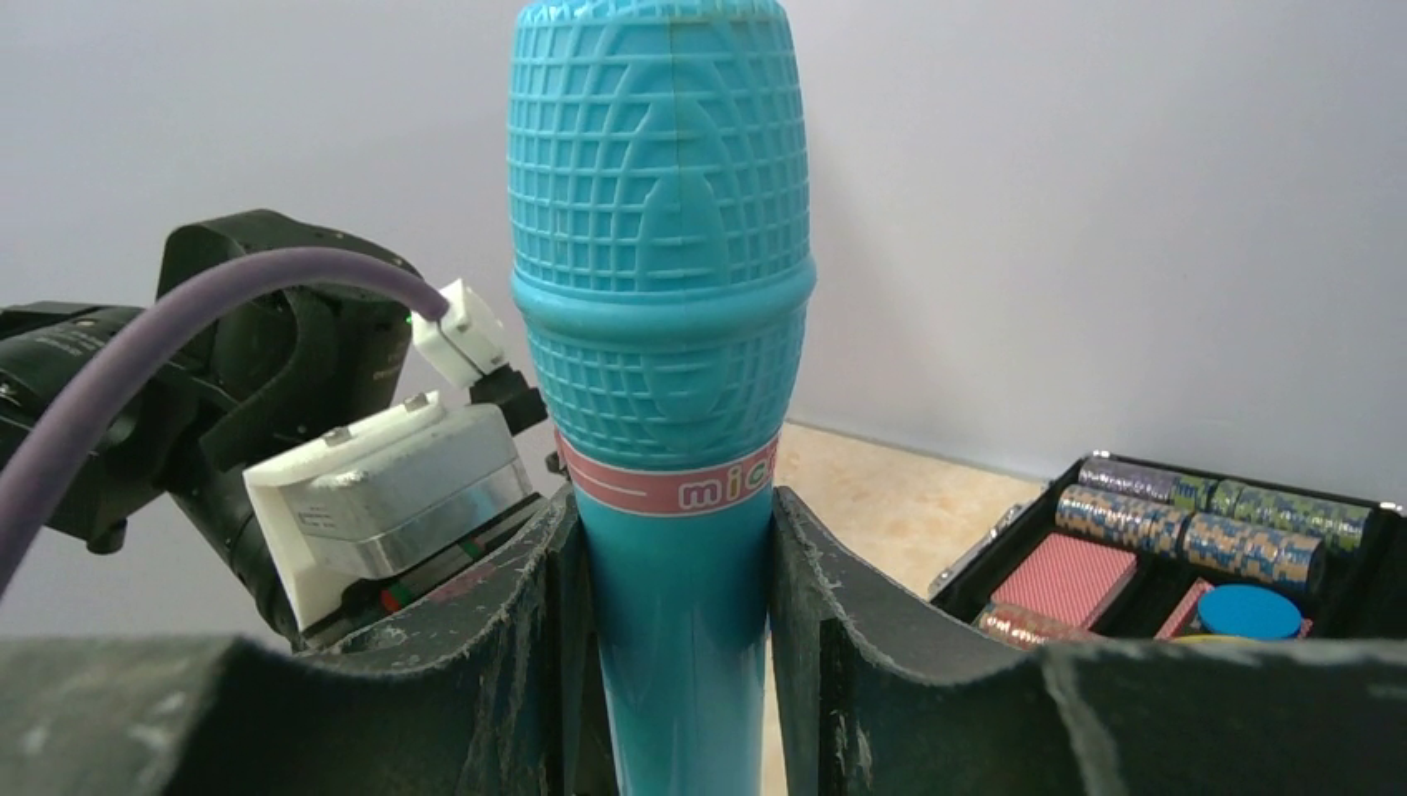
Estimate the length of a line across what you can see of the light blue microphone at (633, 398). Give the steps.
True size ~ 3.7 cm
Edge pixels: (547, 401), (791, 393)
Size in pixels = sqrt((791 - 547)**2 + (401 - 393)**2) = 244 px
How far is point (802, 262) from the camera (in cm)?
10.2
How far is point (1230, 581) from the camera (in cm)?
46.1
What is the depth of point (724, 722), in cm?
13.3
